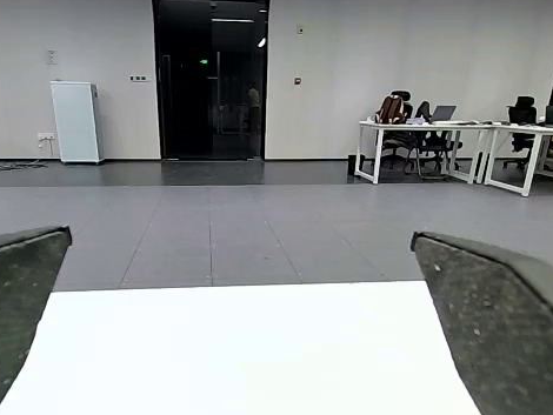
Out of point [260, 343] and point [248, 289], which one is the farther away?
point [248, 289]
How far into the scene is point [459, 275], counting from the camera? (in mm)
81 mm
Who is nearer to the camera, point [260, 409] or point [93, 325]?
point [260, 409]
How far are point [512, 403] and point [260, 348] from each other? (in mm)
262 mm
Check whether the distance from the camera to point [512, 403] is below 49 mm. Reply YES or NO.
NO
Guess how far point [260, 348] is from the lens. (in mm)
307 mm
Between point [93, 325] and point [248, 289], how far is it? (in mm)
162 mm
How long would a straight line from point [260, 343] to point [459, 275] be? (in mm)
259 mm
